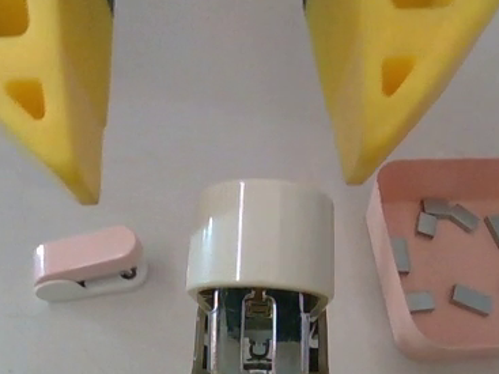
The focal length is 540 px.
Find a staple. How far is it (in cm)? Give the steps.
Pixel: (465, 297)
Edges: (451, 292), (492, 308)
Size in pixels = sqrt((492 - 451)^2 + (308 - 292)^2) = 44 px
Real size: about 2.9 cm
Distance = focal length * real size / size in pixels = 540 * 2.9 / 44 = 35.6 cm
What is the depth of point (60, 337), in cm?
31.2
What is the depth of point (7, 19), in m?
0.08
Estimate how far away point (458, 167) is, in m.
0.36
